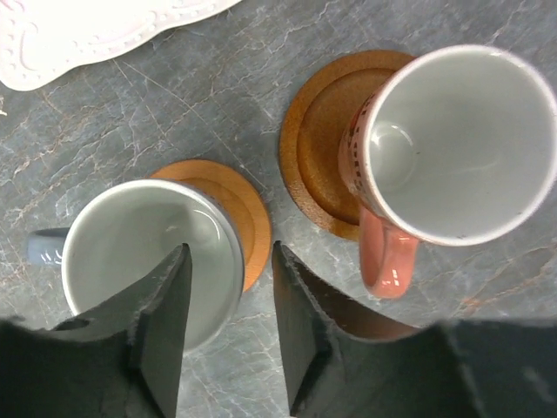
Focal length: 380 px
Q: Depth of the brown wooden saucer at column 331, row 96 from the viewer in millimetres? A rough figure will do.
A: The brown wooden saucer at column 331, row 96 sits 213mm from the camera.
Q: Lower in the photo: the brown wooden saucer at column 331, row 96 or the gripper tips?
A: In the photo, the gripper tips appear lower than the brown wooden saucer at column 331, row 96.
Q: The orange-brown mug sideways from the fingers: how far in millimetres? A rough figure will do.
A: The lateral offset of the orange-brown mug from the gripper fingertips is 106mm right.
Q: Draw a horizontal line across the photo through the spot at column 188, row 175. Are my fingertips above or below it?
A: In the photo, the fingertips are below the spot at column 188, row 175.
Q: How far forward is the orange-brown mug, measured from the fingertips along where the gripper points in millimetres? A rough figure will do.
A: The along-axis distance from the fingertips to the orange-brown mug works out to 54mm.
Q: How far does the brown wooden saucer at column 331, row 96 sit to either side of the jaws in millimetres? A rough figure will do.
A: With respect to the gripper tips, the lateral displacement of the brown wooden saucer at column 331, row 96 is 56mm right.
